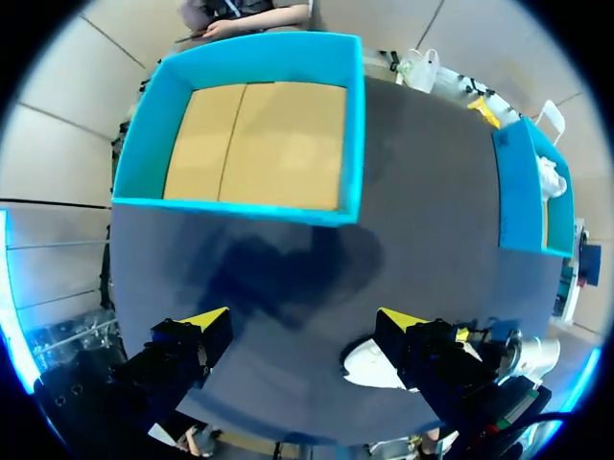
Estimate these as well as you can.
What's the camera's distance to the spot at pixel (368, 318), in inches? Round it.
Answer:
approximately 13 in
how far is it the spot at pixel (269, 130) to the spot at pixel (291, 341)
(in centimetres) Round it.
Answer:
approximately 40 cm
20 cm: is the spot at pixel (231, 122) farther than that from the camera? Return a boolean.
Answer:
true
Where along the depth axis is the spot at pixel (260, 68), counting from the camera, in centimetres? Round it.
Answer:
approximately 29 cm
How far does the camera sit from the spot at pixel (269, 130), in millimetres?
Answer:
approximately 334 mm
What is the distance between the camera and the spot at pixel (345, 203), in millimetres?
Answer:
approximately 245 mm
